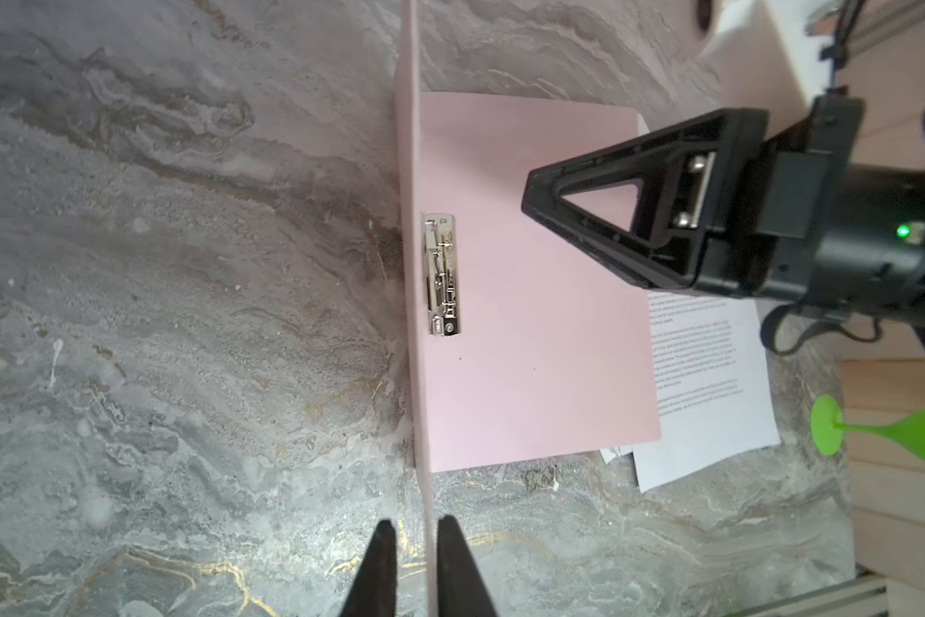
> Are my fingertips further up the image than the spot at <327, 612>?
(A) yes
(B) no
(A)
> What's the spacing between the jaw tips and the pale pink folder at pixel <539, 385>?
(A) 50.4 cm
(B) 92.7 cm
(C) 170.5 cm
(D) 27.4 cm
(D)
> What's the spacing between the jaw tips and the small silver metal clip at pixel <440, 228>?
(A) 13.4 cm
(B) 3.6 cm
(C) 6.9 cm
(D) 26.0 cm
(D)
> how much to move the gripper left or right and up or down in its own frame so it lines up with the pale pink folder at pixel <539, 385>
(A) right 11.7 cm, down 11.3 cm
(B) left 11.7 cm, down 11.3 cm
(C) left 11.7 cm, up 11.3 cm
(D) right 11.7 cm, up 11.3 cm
(A)
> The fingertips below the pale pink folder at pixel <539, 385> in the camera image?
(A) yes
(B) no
(A)
